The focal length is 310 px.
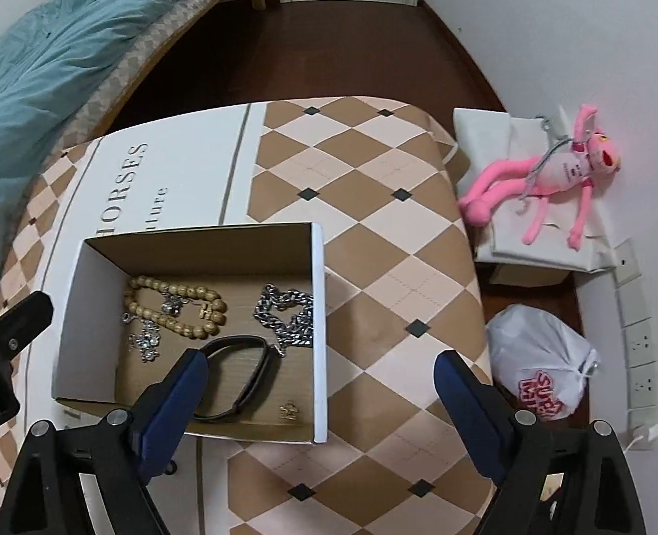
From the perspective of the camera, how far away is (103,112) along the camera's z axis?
1.408 feet

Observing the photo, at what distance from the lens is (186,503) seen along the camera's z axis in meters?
0.16

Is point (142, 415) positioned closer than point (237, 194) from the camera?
Yes

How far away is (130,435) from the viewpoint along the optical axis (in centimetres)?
5.9

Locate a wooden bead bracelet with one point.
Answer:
(173, 301)

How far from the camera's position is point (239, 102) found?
39.21 inches

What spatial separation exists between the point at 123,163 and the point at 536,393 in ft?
2.43

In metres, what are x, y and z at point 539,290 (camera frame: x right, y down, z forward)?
(0.537, 0.058, 0.653)

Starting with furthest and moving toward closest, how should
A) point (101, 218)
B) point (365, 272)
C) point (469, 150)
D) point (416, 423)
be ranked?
point (469, 150) > point (101, 218) > point (365, 272) > point (416, 423)

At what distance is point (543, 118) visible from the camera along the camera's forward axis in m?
0.62

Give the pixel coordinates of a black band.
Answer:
(235, 376)

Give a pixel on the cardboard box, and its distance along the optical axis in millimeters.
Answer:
[73, 309], 159 millimeters

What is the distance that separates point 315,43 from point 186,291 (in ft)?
4.79

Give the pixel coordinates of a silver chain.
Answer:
(288, 316)

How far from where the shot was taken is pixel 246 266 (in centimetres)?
22.1

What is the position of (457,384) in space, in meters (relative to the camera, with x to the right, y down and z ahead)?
(0.041, 0.037, 0.088)

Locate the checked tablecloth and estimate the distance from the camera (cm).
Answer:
[372,239], 25.0 cm

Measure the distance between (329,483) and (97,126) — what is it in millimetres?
666

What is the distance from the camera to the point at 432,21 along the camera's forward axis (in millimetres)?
1370

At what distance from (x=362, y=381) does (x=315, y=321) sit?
3.21 inches

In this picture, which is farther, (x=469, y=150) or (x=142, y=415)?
(x=469, y=150)

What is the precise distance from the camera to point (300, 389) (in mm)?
201
